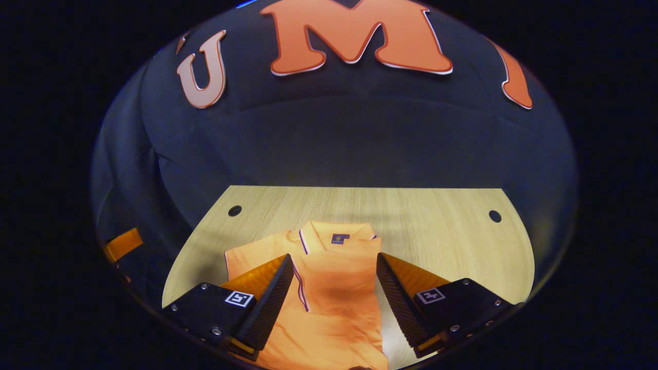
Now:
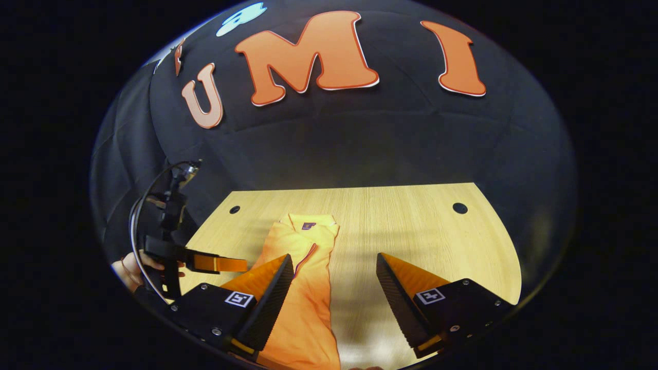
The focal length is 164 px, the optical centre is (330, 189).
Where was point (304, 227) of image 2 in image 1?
[335, 240]
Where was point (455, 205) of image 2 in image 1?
[490, 213]
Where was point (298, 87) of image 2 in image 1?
[347, 55]
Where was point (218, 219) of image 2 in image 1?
[214, 222]
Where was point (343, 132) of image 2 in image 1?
[393, 121]
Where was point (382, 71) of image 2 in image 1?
[455, 62]
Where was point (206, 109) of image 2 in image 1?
[204, 84]
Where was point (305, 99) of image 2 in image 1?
[353, 72]
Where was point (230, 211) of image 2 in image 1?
[229, 213]
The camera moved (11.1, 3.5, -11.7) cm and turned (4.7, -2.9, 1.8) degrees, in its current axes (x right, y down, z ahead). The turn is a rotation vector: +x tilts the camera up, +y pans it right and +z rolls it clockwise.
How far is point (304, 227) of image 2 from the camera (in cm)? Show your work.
Same point in image 1: (335, 240)
Lens distortion: too large to triangulate
Estimated depth ≈ 45.9 cm
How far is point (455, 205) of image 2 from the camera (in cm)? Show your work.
Same point in image 1: (490, 213)
Lens distortion: too large to triangulate
Estimated depth ≈ 40.1 cm
